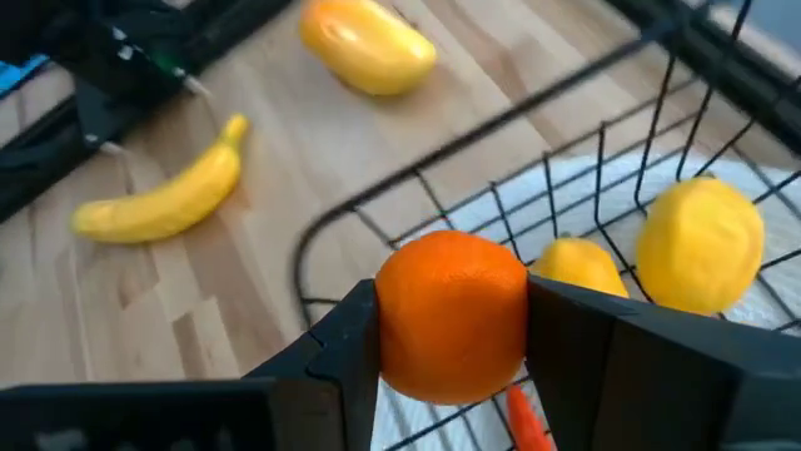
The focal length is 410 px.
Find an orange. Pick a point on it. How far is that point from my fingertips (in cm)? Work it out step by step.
Where the fingertips would meet: at (448, 296), depth ≈ 10.9 cm
Orange: at (452, 277), depth ≈ 9.2 cm
Ahead = object depth − fingertip depth = 9.2 − 10.9 = -1.7 cm
Right of the fingertips ≈ -0.1 cm
Down from the fingertips ≈ -0.7 cm
Total distance = √(ahead² + right² + down²) = √((-1.7)² + (-0.1)² + (-0.7)²) = 1.8 cm
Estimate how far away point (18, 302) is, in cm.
37.9
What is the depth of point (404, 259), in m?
0.098
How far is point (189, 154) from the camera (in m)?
0.371
